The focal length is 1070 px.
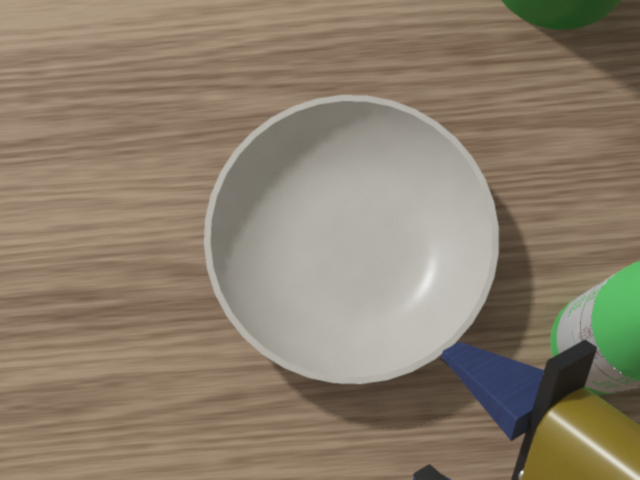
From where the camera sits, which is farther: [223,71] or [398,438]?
[223,71]

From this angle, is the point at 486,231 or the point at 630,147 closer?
the point at 486,231

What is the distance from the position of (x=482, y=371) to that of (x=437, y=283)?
0.13 m

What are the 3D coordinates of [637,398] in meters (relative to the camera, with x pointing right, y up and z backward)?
(0.153, -0.076, -0.512)

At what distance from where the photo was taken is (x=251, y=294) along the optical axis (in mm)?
509

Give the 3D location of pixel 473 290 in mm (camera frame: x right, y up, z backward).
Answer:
(72, -24, -499)

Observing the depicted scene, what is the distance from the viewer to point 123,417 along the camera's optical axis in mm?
512

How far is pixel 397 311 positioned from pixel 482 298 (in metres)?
0.05

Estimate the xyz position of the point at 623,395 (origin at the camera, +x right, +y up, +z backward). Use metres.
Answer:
(0.146, -0.075, -0.513)

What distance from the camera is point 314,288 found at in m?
0.52

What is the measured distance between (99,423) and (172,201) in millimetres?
114

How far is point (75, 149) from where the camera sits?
538mm

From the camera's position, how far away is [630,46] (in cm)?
54.7

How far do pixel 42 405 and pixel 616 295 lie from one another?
0.898 feet

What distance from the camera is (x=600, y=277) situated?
1.719ft

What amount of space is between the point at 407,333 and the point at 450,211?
0.208 feet

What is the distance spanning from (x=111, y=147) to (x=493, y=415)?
0.26 metres

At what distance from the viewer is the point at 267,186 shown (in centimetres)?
52.3

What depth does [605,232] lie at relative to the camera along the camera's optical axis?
52.8 centimetres

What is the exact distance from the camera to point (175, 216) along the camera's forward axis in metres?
0.53
